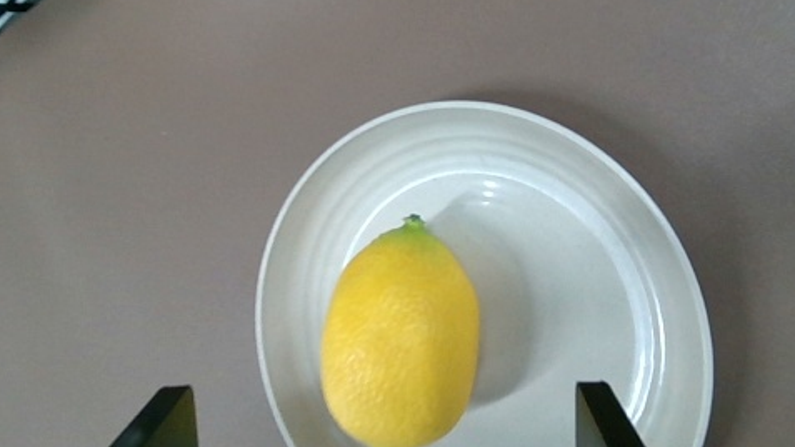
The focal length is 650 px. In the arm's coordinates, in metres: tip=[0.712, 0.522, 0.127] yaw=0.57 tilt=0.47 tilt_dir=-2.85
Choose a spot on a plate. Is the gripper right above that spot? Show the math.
Plate: at (577, 264)
Going straight down, the gripper lands at: (525, 300)
Offset right in the image ≈ 0.022 m
Offset up in the image ≈ 0.017 m
Image right, in the arm's axes = (cos(yaw), sin(yaw)) = (cos(0.57), sin(0.57)) = (0.842, 0.540)
Image up, in the arm's axes = (-sin(yaw), cos(yaw)) = (-0.540, 0.842)
Move = offset right × image right + offset up × image up = 0.022 × (0.842, 0.540) + 0.017 × (-0.540, 0.842) = (0.009, 0.026) m
Target = tip + move = (0.712, 0.522) + (0.009, 0.026) = (0.721, 0.548) m
Distance to move = √(0.009² + 0.026²) = 0.028 m
Lined up (within 0.02 m)? 0.028 ≥ 0.02, so no
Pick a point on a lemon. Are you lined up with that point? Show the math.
Lemon: at (399, 356)
Going straight down, the gripper lands at: (525, 300)
Offset right in the image ≈ -0.029 m
Offset up in the image ≈ -0.011 m
Image right, in the arm's axes = (cos(yaw), sin(yaw)) = (cos(0.57), sin(0.57)) = (0.842, 0.540)
Image up, in the arm's axes = (-sin(yaw), cos(yaw)) = (-0.540, 0.842)
Move = offset right × image right + offset up × image up = -0.029 × (0.842, 0.540) + (-0.011) × (-0.540, 0.842) = (-0.018, -0.025) m
Target = tip + move = (0.712, 0.522) + (-0.018, -0.025) = (0.694, 0.497) m
Distance to move = √((-0.018)² + (-0.025)²) = 0.031 m
Lined up (within 0.02 m)? 0.031 ≥ 0.02, so no
